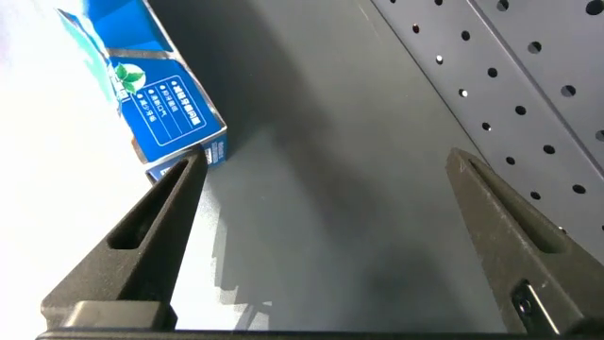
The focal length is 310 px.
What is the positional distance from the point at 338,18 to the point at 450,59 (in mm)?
76

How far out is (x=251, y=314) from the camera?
0.15 meters

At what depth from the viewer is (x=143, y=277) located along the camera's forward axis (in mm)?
79

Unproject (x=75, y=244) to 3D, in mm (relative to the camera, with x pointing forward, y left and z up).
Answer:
(146, 105, -34)

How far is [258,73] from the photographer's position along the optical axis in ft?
0.62

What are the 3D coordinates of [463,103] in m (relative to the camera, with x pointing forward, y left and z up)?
(0.196, -0.101, 0.042)

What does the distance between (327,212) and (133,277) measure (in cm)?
11.6

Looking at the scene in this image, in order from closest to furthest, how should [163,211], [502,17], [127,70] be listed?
[163,211] → [127,70] → [502,17]

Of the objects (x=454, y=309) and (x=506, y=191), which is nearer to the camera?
(x=506, y=191)

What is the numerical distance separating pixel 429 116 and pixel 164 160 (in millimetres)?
164

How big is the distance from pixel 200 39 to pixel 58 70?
0.07 meters

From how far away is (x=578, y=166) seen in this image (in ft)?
0.53

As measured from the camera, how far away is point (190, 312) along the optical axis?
0.15 meters

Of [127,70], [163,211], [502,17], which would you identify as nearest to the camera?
[163,211]

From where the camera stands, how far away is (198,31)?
187mm

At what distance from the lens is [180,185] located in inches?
4.11

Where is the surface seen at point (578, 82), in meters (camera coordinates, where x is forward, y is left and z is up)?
(0.146, -0.128, 0.041)

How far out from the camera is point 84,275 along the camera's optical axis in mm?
73

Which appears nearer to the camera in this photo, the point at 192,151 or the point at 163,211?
the point at 163,211

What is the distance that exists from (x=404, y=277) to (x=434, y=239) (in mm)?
30

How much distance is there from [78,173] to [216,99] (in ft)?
0.26

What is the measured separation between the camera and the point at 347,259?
0.565 feet

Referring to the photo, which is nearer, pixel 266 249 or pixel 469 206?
pixel 469 206
